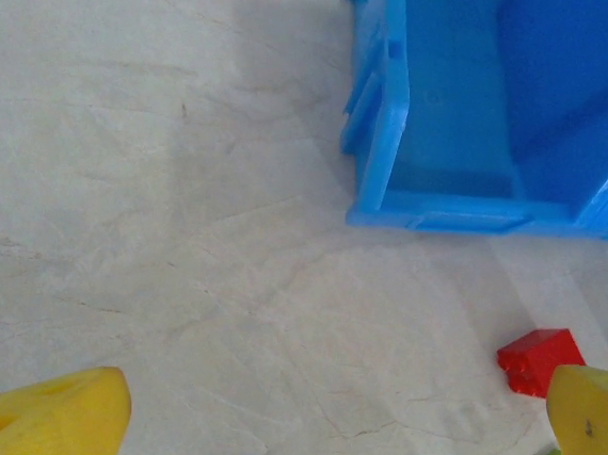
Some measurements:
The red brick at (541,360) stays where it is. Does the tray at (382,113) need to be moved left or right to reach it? right
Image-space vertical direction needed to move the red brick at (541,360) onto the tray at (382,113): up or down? up
